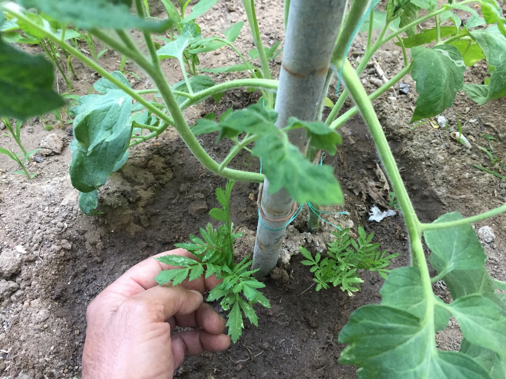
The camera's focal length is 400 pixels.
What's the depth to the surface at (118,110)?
49.0 cm
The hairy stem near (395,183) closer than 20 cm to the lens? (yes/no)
no
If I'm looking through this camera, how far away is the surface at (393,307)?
34.6 cm
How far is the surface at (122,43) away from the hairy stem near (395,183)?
26.2 cm
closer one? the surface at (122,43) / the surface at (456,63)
the surface at (122,43)
